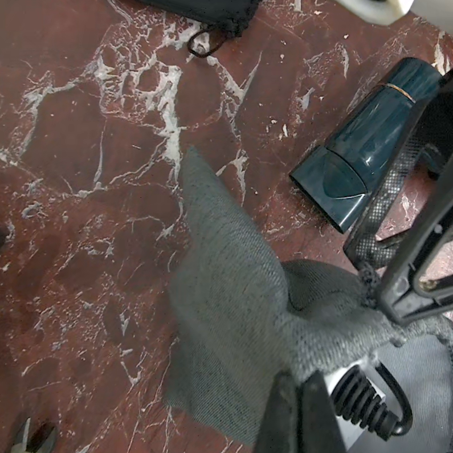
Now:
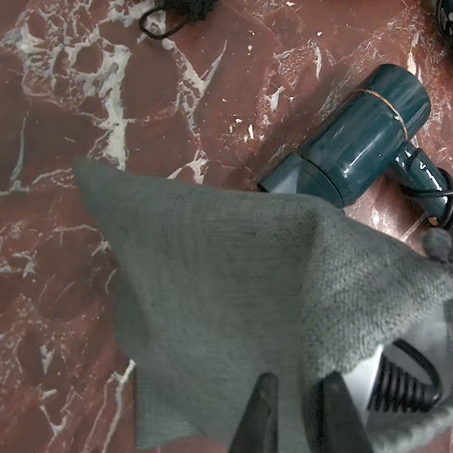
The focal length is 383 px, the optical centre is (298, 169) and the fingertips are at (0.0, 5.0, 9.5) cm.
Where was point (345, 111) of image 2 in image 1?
[366, 106]
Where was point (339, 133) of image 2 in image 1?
[361, 126]
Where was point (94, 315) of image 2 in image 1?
[159, 290]
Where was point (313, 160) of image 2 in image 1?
[337, 152]
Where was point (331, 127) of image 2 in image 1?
[353, 121]
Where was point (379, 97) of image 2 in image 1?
[399, 89]
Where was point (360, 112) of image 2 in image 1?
[381, 105]
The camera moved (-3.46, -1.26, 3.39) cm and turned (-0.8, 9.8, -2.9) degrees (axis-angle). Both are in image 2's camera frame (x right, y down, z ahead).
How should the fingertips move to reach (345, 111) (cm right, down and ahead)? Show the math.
Match in image 1: (366, 106)
Lens distortion: small
With the camera's turn undone = (366, 106) rotated by (0.8, -9.8, 2.9) degrees = (303, 103)
Disparity in x = 303 - 345 = -42 px
Pixels from centre = 303 - 298 = 5 px
Depth = (focal length · move right - pixels from centre · move ahead) / disparity = (383 · (-3.46) - 5 · 3.39) / (-42) = (-1325.18 - 16.95) / (-42) = -1342.13 / (-42) = 32.0 cm
Right of the camera ≈ 3.9 cm
Down from the camera ≈ -4.5 cm
From the fingertips = (right, down, depth) - fingertips = (3.9, -4.5, 32.0) - (0.0, 5.0, 9.5) = (3.9, -9.5, 22.5) cm
Between the fingers? no
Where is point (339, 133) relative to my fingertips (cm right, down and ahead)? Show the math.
Match in image 1: (361, 126)
Lens distortion: small
With the camera's turn undone = (361, 126) rotated by (0.8, -9.8, 2.9) degrees = (297, 123)
Disparity in x = 297 - 339 = -42 px
Pixels from centre = 297 - 298 = -1 px
Depth = (focal length · move right - pixels from centre · move ahead) / disparity = (383 · (-3.46) - (-1) · 3.39) / (-42) = (-1325.18 - (-3.39)) / (-42) = -1321.79 / (-42) = 31.5 cm
Right of the camera ≈ 3.4 cm
Down from the camera ≈ -2.8 cm
From the fingertips = (right, down, depth) - fingertips = (3.4, -2.8, 31.5) - (0.0, 5.0, 9.5) = (3.4, -7.8, 22.0) cm
Between the fingers? no
